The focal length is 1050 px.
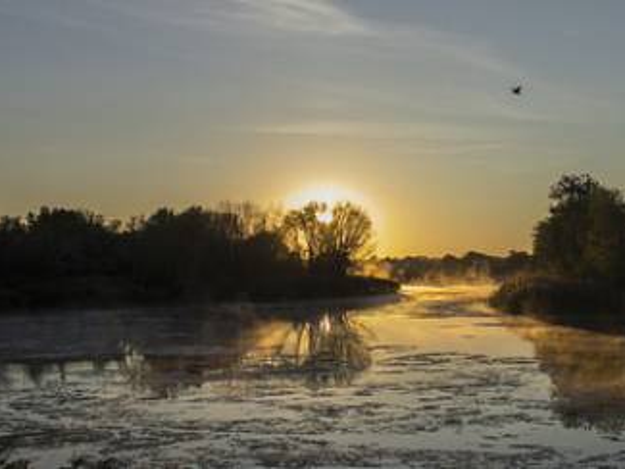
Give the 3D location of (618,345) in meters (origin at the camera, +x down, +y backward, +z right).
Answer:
(2.85, -26.42, 7.84)

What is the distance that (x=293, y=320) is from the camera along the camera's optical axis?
4222cm

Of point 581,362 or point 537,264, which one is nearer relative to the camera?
point 581,362

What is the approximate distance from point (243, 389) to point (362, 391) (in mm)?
2078

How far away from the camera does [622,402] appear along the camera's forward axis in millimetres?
15279

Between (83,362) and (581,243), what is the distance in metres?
35.1

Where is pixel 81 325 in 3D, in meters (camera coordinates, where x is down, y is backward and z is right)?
(3.15, -37.36, -7.89)

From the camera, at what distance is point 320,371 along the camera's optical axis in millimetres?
20940

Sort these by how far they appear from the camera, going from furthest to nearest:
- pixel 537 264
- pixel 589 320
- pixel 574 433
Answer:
pixel 537 264 → pixel 589 320 → pixel 574 433

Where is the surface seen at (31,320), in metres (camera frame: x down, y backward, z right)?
(3.22, -40.98, -10.48)

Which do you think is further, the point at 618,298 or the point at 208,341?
the point at 618,298

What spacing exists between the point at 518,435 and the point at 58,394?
8.36 m

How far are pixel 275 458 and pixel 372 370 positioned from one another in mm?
9651

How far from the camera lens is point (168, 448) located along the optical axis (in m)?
12.5

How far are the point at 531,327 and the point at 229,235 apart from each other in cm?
3987

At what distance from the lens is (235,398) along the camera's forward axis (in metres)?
16.9

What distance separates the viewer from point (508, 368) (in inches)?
824

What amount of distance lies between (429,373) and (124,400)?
604cm

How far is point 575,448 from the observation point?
11740mm

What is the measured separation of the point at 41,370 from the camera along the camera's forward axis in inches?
870

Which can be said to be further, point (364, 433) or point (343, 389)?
point (343, 389)

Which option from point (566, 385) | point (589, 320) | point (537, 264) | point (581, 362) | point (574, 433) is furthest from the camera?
point (537, 264)

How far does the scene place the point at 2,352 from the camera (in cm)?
2631
